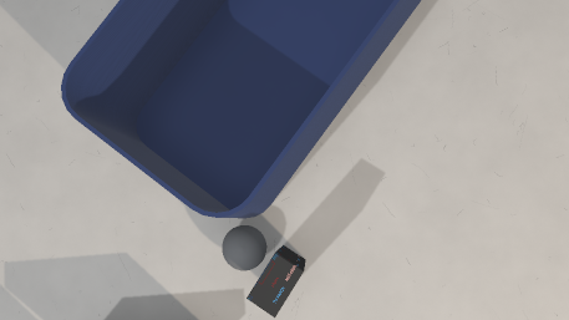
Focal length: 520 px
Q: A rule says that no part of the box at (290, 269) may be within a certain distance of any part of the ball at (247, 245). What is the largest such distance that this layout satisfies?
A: 0.8 cm
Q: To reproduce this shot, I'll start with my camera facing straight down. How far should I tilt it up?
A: 7°
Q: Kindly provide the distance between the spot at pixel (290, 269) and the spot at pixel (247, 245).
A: 8.8 cm
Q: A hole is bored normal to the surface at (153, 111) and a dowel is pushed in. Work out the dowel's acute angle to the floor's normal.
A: 0°
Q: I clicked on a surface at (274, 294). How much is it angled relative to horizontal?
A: 0°
